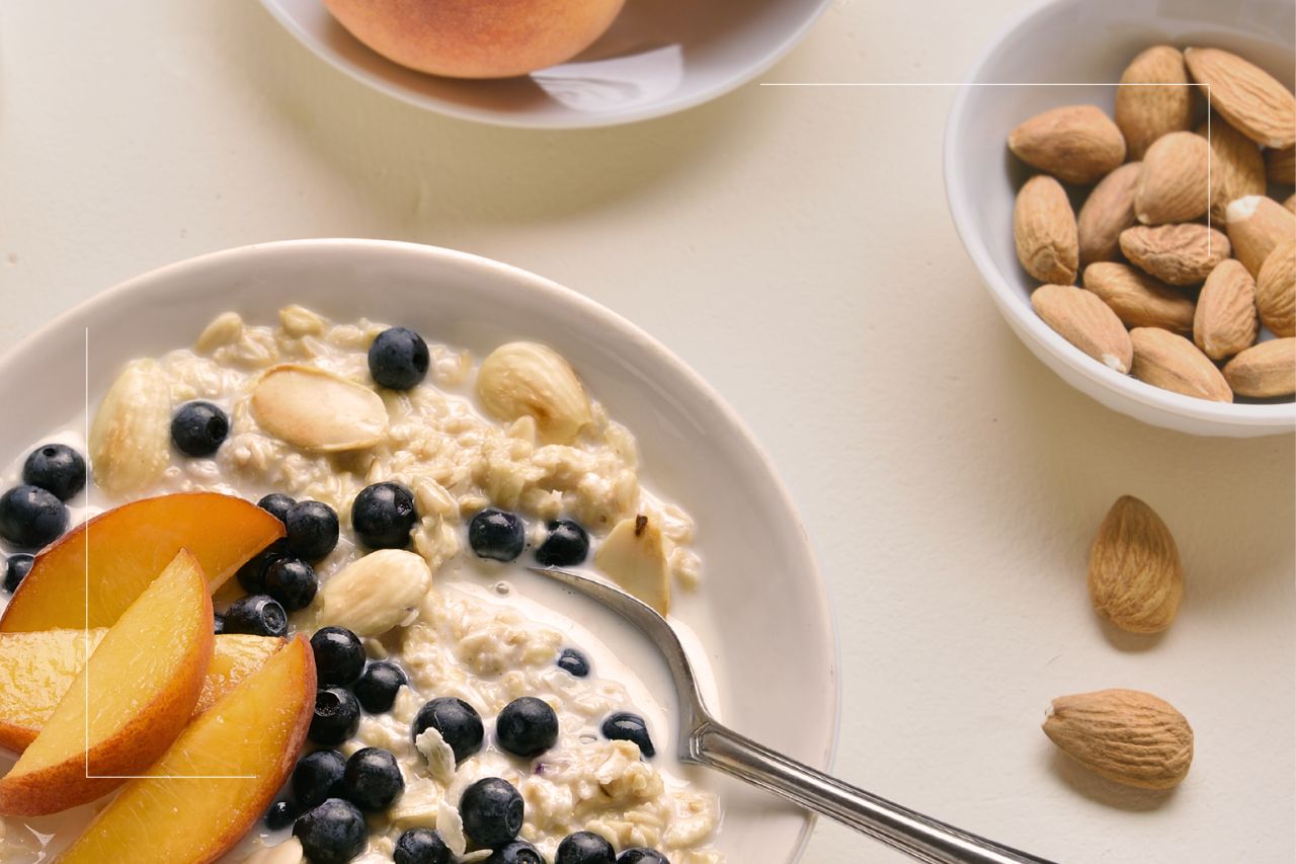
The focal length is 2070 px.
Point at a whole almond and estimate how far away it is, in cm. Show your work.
Pixel: (1124, 737)
Edges: (1049, 714), (1191, 758)
Apparent size = √((1191 - 1049)² + (758 - 714)²) = 149 px
Actual size ≈ 2.3 cm
Distance from the camera = focal length × actual size / apparent size = 2070 × 2.3 / 149 = 32.0 cm
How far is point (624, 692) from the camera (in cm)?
29.9
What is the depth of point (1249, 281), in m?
0.338
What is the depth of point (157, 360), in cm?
31.2
